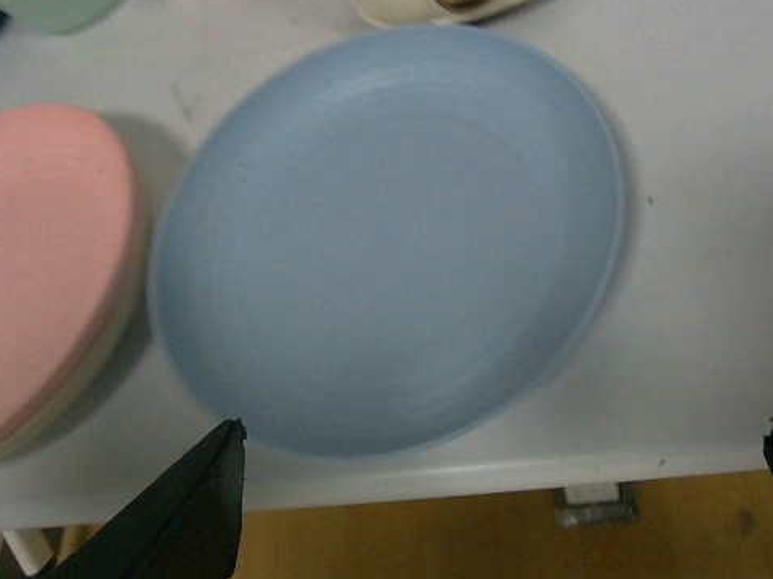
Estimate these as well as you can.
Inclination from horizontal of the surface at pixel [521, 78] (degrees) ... 38°
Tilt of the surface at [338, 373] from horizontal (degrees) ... 7°
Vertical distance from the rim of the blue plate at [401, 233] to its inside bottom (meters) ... 0.021 metres
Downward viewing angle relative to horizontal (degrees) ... 58°
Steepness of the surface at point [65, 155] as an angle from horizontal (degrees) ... 32°
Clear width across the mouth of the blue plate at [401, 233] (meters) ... 0.215 metres
